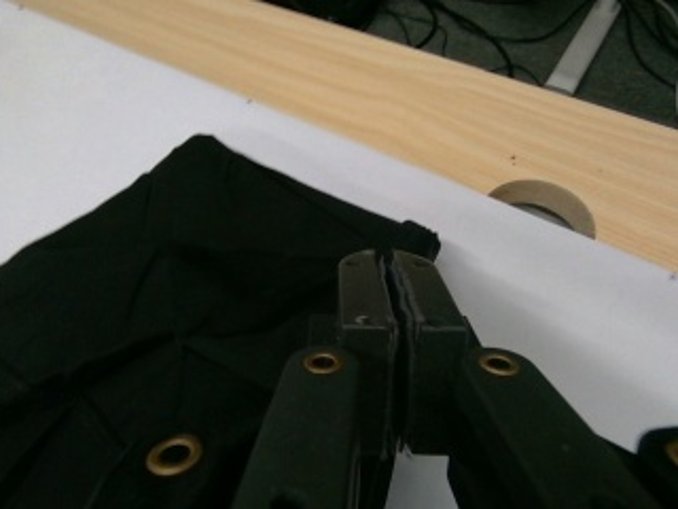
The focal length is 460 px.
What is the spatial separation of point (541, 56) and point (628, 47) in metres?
0.22

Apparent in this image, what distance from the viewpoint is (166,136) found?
9.00 inches

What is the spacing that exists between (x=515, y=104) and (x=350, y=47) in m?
0.11

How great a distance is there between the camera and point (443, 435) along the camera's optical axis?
3.07 inches

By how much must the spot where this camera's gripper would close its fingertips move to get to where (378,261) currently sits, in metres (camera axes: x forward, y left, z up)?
(0.002, -0.001, 0.005)

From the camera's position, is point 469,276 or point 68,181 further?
point 68,181

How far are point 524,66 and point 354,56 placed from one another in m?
1.09

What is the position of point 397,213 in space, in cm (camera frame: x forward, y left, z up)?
(19.0, -2.4, 1.7)

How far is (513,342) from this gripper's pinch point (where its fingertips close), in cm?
7.2

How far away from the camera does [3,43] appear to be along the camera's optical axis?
0.29m

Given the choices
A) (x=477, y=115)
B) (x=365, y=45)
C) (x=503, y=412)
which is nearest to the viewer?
(x=503, y=412)

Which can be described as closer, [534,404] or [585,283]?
[534,404]

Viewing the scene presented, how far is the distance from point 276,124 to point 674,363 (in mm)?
187

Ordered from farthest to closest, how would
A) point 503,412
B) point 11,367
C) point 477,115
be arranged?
point 477,115
point 11,367
point 503,412

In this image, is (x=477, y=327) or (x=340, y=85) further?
(x=340, y=85)

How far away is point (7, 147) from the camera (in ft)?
0.78

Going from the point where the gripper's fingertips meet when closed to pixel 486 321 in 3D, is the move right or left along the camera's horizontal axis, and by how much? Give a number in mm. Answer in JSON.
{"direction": "right", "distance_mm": 44}

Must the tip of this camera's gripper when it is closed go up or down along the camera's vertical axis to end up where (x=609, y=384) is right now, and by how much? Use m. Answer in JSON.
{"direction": "down", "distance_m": 0.035}

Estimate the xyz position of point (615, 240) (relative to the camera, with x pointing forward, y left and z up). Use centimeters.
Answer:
(19.8, -11.9, 0.6)

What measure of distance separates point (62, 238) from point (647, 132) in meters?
0.28

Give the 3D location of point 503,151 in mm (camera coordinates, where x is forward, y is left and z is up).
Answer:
(230, -82, 51)

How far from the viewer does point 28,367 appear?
157 mm

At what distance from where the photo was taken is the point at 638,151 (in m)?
0.22

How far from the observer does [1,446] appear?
0.14 m

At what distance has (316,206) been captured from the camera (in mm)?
191

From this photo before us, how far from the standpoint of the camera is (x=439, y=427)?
0.08 meters

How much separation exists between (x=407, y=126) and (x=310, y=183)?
0.243 ft
